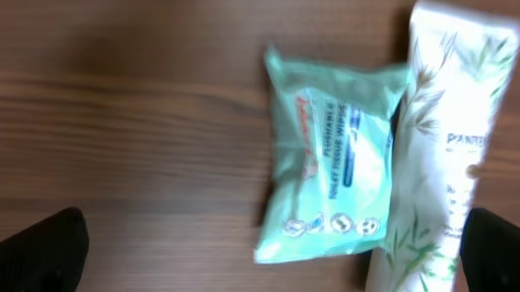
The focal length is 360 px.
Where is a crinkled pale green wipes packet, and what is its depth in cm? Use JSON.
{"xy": [335, 102], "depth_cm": 18.0}
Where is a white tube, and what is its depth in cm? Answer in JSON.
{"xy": [466, 41], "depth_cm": 19.5}
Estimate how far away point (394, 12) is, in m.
0.207
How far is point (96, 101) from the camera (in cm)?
19.2
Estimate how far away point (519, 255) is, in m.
0.069
